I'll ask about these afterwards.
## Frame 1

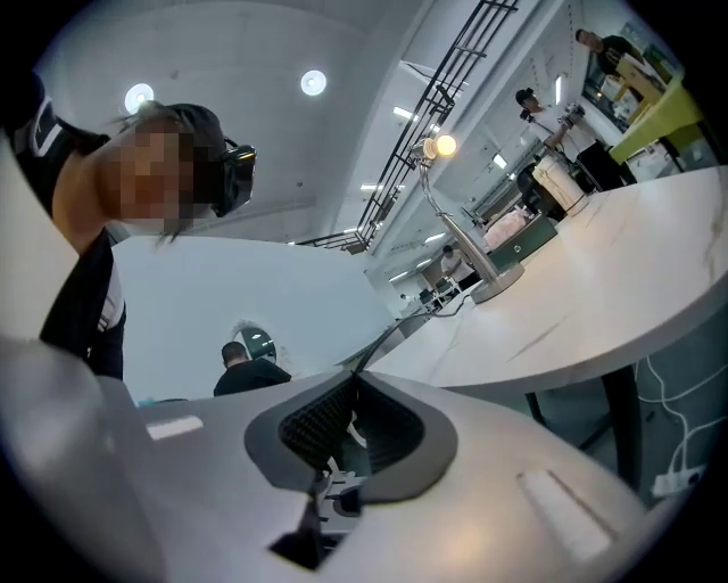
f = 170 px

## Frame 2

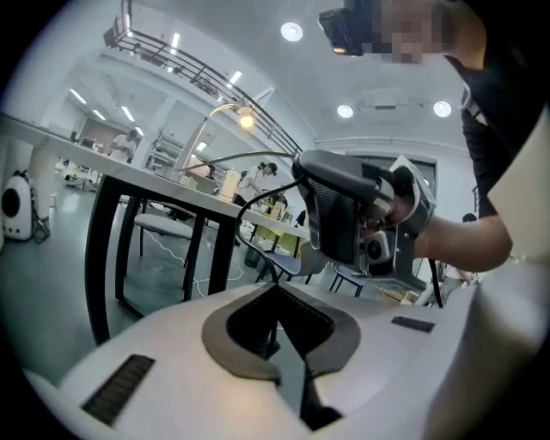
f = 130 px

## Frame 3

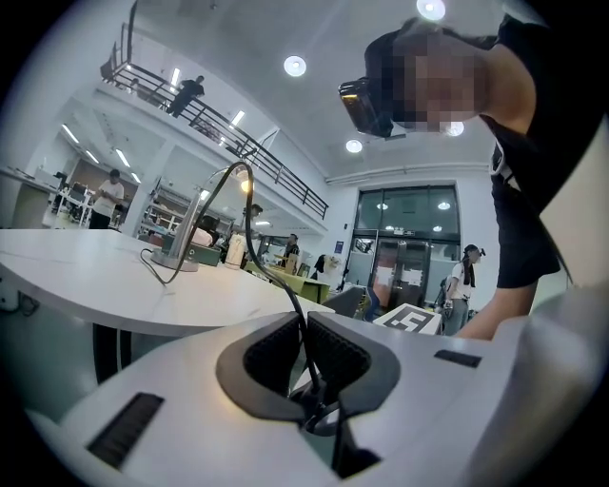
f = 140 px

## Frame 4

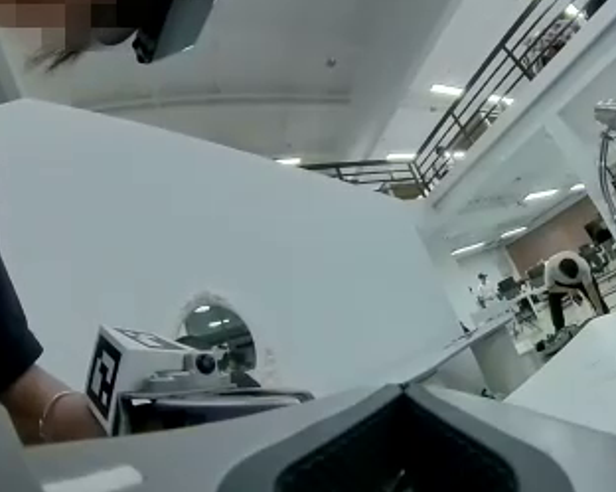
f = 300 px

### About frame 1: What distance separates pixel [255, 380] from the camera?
Looks like 0.83 m.

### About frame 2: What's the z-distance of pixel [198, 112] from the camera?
It's 2.11 m away.

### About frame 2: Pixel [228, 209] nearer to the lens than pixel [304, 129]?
Yes

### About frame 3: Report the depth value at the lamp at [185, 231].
About 0.36 m.

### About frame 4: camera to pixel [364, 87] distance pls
Close to 5.65 m.

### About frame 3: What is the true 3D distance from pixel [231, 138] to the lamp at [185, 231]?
About 4.12 m, straight-line.

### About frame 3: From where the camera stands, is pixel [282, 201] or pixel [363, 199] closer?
Pixel [282, 201] is in front.

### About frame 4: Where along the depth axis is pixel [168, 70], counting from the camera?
It's roughly 4.84 m from the lens.

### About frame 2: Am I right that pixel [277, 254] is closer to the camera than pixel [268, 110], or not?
Yes

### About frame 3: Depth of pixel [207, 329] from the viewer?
0.14 m, roughly.

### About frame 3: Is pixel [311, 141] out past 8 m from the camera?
No

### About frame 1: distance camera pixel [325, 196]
Close to 5.60 m.

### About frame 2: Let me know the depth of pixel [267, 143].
The depth is 3.35 m.

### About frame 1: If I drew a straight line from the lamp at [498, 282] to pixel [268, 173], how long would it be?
I get 5.86 m.

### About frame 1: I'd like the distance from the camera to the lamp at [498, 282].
About 0.31 m.

